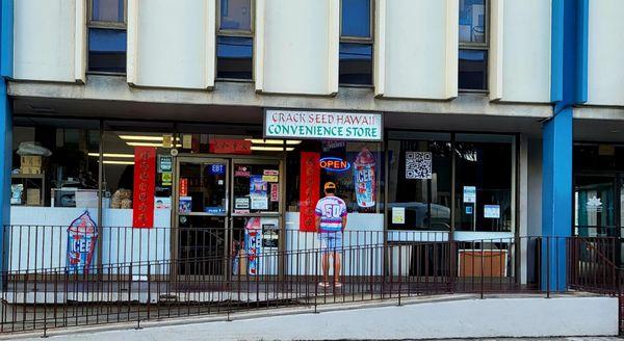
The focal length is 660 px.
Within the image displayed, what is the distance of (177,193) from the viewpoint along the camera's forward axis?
11.9 m

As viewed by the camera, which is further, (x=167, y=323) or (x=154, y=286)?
(x=154, y=286)

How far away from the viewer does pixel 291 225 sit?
479 inches

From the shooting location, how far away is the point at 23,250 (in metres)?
11.2

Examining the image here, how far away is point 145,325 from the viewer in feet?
29.0

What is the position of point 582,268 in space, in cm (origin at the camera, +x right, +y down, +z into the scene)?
(417, 151, 1017)

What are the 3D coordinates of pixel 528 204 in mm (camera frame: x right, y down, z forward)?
(4308, 672, 13117)

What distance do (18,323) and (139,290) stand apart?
179 cm

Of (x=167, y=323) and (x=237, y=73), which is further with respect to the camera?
(x=237, y=73)

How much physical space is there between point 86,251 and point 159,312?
2.64m

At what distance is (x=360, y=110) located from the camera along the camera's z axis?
416 inches

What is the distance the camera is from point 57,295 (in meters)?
9.86

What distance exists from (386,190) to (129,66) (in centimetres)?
516

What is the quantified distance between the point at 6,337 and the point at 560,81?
9043 mm

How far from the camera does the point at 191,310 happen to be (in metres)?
9.76

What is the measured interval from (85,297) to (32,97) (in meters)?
3.17

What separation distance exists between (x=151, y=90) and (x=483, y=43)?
18.1 feet

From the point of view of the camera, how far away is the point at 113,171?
11.9 metres

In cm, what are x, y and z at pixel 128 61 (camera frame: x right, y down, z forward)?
(-278, -164, 999)

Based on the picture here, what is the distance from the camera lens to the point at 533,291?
10.1m

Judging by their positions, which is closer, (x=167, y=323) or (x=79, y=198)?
(x=167, y=323)
